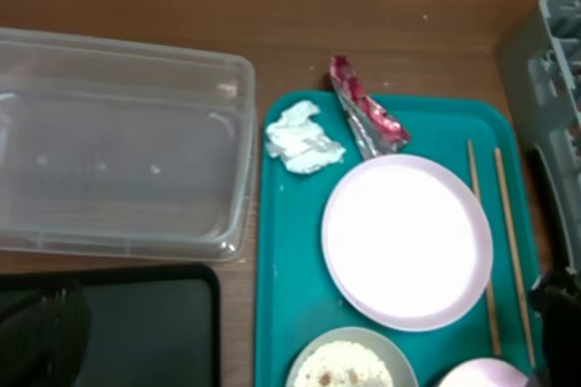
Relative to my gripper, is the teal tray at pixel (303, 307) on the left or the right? Left
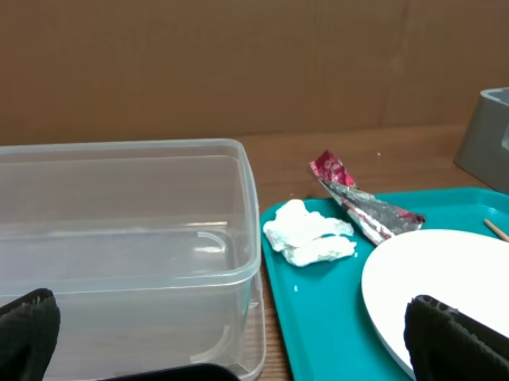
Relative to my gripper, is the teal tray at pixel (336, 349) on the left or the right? Right
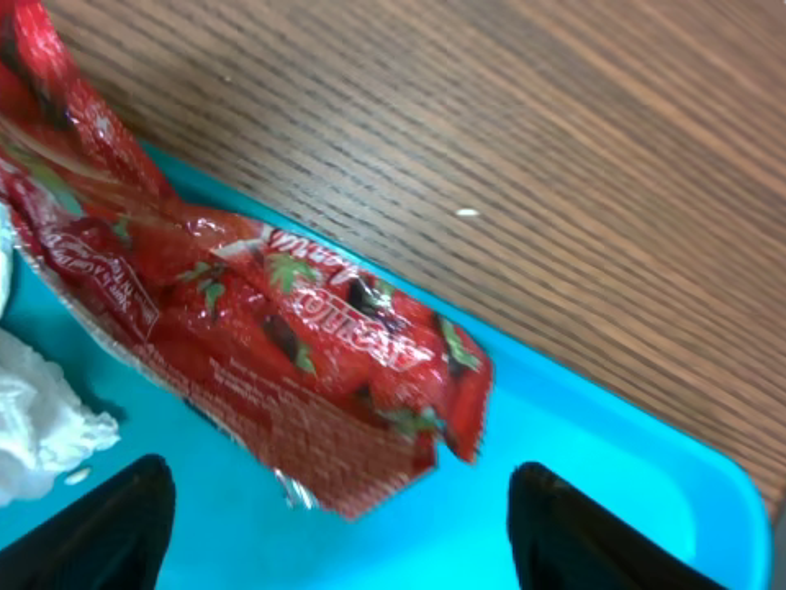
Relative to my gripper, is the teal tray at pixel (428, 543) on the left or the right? Right
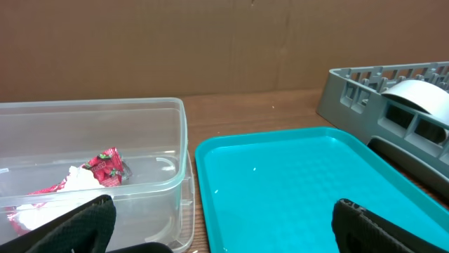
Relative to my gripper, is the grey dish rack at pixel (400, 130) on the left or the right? Right
